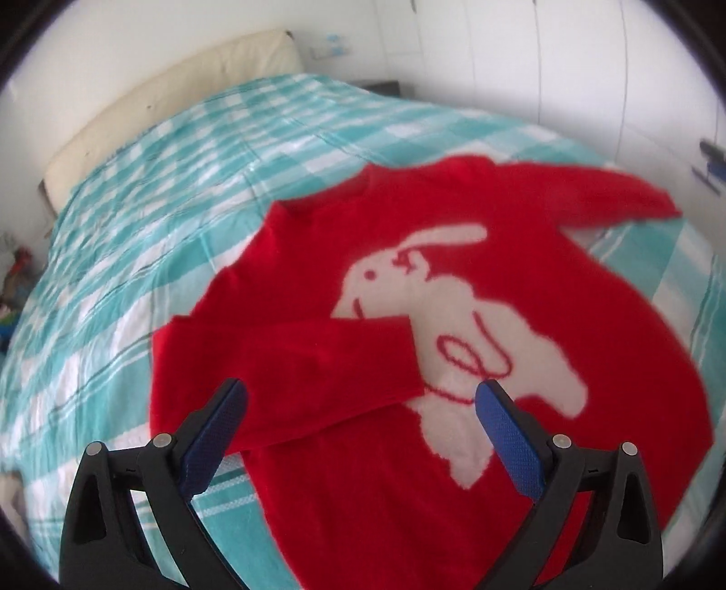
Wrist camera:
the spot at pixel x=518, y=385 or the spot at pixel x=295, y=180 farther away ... The spot at pixel x=295, y=180
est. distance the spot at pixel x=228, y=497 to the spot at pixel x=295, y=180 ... 41.9 centimetres
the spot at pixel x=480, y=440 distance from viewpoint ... 14.3 centimetres
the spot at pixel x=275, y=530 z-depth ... 12.8 centimetres
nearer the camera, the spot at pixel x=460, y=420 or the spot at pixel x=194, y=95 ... The spot at pixel x=460, y=420
